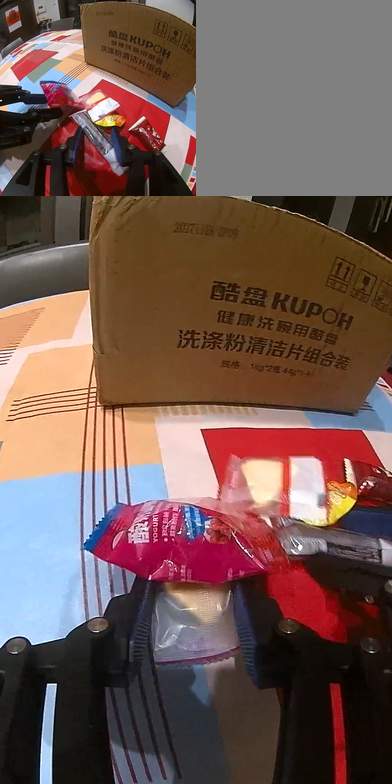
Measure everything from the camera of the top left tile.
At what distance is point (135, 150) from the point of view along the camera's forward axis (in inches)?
2.68

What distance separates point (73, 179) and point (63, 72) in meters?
0.216

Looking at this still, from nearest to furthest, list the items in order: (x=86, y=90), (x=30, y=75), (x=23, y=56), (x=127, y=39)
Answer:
(x=127, y=39) → (x=86, y=90) → (x=30, y=75) → (x=23, y=56)

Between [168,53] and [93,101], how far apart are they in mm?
136

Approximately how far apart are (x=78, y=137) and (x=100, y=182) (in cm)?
7.0

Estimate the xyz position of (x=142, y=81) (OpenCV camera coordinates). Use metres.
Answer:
(0.084, -0.031, 0.158)

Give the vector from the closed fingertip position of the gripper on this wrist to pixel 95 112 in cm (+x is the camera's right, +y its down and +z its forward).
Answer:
(-0.3, -2.5, 0.1)

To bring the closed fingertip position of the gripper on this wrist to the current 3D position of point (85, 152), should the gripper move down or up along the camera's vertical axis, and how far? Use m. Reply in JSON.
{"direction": "down", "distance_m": 0.027}

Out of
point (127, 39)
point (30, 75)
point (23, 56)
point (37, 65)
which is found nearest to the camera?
point (127, 39)

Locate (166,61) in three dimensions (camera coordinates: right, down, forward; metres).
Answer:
(0.100, -0.055, 0.101)

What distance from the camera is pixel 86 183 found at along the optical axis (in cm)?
8.1

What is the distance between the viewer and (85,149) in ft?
0.362

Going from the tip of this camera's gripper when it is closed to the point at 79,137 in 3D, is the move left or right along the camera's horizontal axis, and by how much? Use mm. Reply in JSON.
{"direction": "left", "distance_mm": 20}

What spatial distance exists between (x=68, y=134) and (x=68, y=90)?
0.247 feet

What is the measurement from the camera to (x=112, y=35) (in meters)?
0.129

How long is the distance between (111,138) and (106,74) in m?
0.136

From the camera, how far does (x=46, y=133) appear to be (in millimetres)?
123

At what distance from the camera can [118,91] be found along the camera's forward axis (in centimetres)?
17.0

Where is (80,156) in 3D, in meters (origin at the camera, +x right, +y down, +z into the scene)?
(-0.023, 0.077, 0.105)

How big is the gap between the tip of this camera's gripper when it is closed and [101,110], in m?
0.028

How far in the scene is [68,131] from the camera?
12.6cm

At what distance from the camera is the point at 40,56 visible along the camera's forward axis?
29.3 cm

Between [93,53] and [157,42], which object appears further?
[93,53]

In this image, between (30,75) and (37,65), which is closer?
(30,75)

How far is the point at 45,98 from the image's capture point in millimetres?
143

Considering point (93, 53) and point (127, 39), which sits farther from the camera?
point (93, 53)

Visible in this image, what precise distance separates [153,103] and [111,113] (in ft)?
0.298
